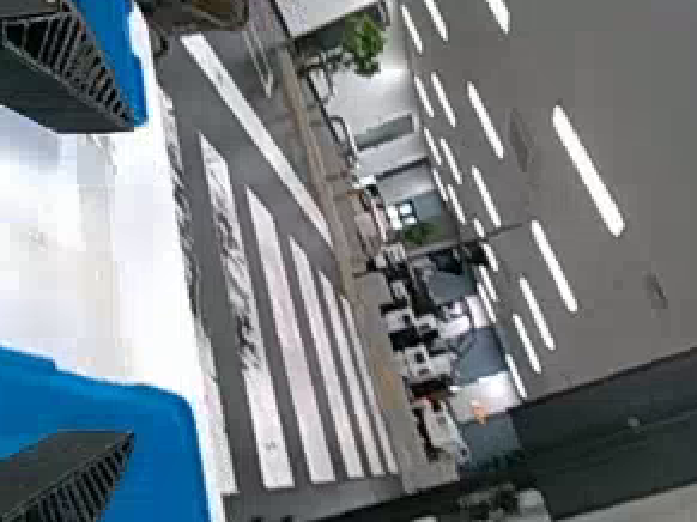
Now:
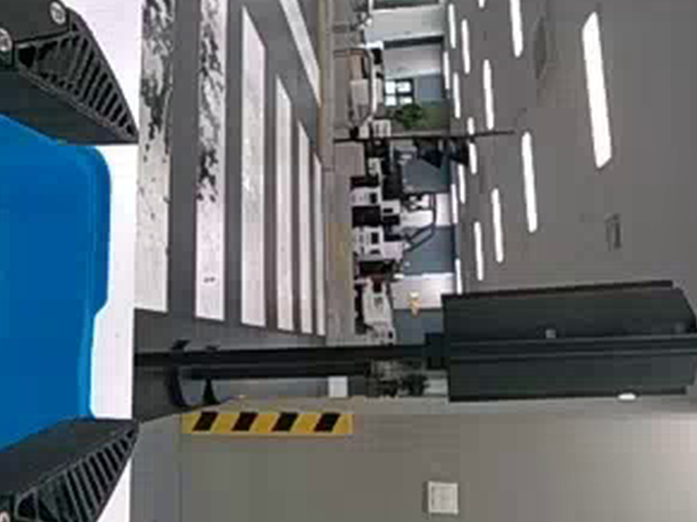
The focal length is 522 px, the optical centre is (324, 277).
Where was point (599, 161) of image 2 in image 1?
[615, 231]
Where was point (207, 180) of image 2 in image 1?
[247, 349]
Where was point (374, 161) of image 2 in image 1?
[398, 284]
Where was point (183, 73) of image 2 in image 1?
[207, 259]
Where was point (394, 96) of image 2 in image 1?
[398, 220]
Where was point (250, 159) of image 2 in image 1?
[282, 317]
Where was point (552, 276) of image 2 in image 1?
[610, 350]
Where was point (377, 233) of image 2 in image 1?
[420, 352]
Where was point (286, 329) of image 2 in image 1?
[357, 476]
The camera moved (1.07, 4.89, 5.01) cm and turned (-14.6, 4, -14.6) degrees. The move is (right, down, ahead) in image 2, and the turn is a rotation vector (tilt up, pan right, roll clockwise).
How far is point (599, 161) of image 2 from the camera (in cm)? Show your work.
In image 1: (615, 231)
Lens distortion: small
Corrected for the turn = (615, 231) rotated by (14.6, -4, 14.6) degrees = (598, 169)
Parallax in y = 169 - 161 = 8 px, too small to triangulate
Estimated depth: about 419.5 cm
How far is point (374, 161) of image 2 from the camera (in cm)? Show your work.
In image 1: (398, 284)
Lens distortion: small
Corrected for the turn = (398, 284) rotated by (14.6, -4, 14.6) degrees = (376, 165)
Parallax in y = 165 - 161 = 4 px, too small to triangulate
Estimated depth: about 777.5 cm
